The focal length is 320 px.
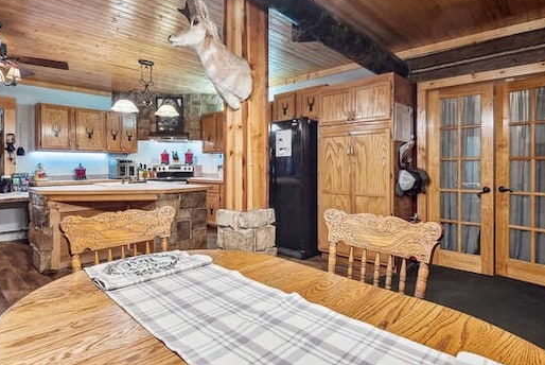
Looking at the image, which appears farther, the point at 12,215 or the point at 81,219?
the point at 12,215

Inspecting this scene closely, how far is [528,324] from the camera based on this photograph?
8.16ft

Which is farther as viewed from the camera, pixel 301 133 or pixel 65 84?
pixel 65 84

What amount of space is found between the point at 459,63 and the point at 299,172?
2067mm

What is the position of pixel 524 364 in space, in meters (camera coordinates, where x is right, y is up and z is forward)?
(0.53, -0.38, 0.73)

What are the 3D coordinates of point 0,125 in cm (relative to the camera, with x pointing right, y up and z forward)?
(-431, 90, 484)

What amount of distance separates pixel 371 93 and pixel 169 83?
3505 mm

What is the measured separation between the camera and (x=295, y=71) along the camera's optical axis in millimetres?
4661

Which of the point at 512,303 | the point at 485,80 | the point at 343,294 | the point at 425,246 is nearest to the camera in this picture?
the point at 343,294

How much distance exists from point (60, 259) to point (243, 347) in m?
3.44

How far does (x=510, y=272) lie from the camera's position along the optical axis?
3.41m

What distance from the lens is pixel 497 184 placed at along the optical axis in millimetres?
3446

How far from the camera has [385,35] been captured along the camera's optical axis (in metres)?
3.46

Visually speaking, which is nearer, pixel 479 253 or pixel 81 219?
pixel 81 219

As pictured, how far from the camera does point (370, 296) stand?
104 cm

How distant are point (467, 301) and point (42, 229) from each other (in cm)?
408

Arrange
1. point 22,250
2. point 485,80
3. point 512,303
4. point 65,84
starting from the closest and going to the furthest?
point 512,303, point 485,80, point 22,250, point 65,84

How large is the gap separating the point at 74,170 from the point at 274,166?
12.7ft

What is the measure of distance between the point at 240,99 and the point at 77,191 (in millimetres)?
2142

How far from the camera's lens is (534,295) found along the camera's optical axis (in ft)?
9.87

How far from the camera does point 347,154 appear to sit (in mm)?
3701

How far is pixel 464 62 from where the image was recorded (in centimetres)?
346

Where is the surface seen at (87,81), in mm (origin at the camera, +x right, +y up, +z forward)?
(-3083, 1687, 5129)
